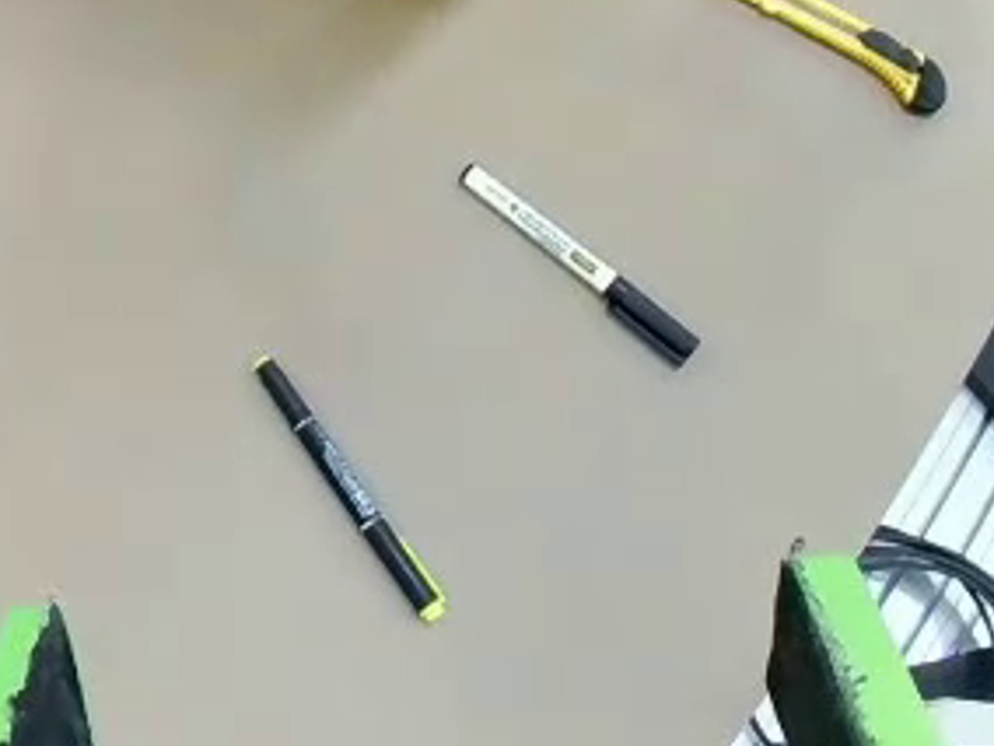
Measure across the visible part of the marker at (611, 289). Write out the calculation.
Real span ≈ 13.7 cm
Edge pixels: (467, 169), (690, 355)
Span in pixels = √((690 - 467)² + (355 - 169)²) = 290 px
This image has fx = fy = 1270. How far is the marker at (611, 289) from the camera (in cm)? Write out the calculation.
Distance from the camera = focal length · real span / span in pixels = 1270 · 13.7 / 290 = 60.0 cm
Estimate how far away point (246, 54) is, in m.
0.624
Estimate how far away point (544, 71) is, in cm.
63.6
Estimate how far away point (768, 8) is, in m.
0.663
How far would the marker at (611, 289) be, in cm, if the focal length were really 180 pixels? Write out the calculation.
Distance from the camera = focal length · real span / span in pixels = 180 · 13.7 / 290 = 8.5 cm
